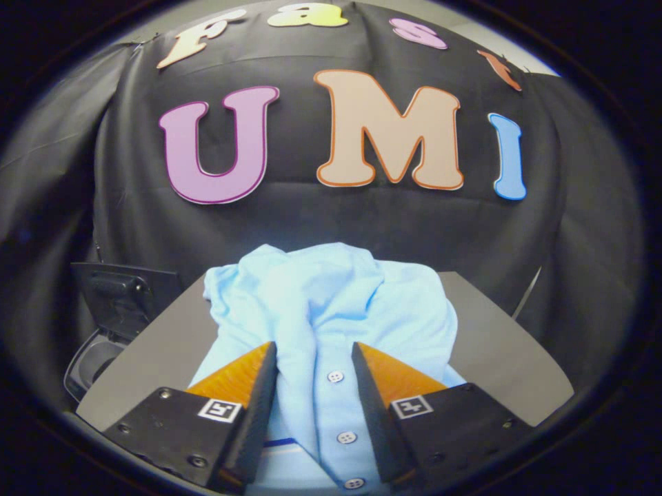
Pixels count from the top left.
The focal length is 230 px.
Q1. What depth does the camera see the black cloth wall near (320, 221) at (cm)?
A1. ~44.4 cm.

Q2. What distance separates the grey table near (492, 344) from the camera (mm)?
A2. ~151 mm.

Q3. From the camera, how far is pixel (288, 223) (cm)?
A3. ~44.3 cm.

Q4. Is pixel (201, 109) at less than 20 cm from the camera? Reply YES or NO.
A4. NO.

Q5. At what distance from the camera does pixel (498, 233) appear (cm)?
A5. ~47.8 cm.

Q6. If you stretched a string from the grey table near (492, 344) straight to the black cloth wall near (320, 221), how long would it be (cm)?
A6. ~37.7 cm.

